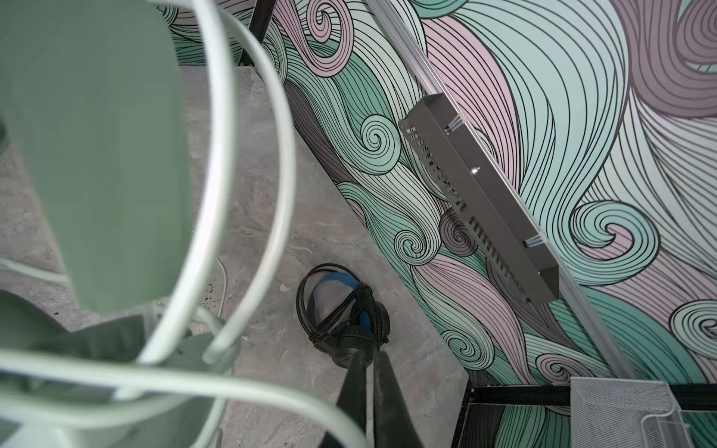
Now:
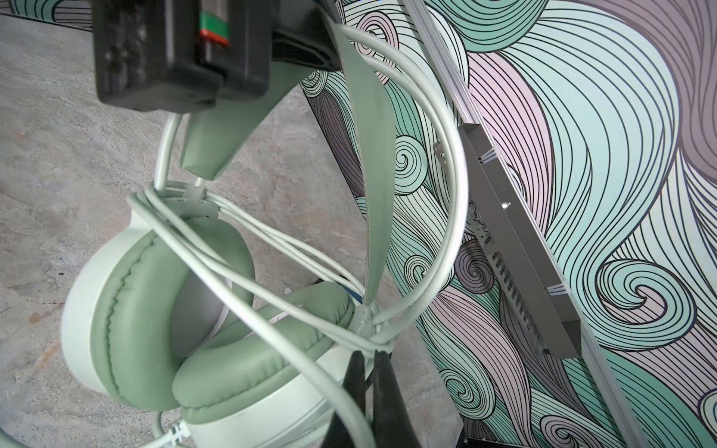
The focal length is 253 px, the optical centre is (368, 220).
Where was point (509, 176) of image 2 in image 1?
[478, 140]
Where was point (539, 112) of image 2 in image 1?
[498, 71]
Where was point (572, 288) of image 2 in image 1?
[548, 237]
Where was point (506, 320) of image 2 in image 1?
[494, 276]
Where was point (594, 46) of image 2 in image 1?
out of view
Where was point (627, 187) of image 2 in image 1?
[588, 133]
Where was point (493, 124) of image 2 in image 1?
[456, 90]
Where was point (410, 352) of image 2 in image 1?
[410, 322]
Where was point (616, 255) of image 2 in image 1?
[585, 199]
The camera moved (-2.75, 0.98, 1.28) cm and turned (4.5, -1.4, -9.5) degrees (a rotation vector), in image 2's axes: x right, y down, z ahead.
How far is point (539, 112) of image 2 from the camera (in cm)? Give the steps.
Match in image 1: (498, 71)
Lens distortion: small, but non-square pixels can throw off triangulation
Depth by eye ≈ 47.4 cm
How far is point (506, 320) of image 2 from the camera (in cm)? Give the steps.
Match in image 1: (494, 276)
Lens distortion: small
With the camera's turn undone = (494, 276) rotated by (-4.5, 1.4, 9.5) degrees = (492, 320)
Disparity in x = 492 - 506 = -14 px
Pixels from centre = 492 - 368 = 124 px
Depth = (focal length × move right - pixels from centre × move ahead) / disparity = (253 × (-2.75) - 124 × 1.28) / (-14) = (-695.75 - 158.72) / (-14) = -854.47 / (-14) = 61.0 cm
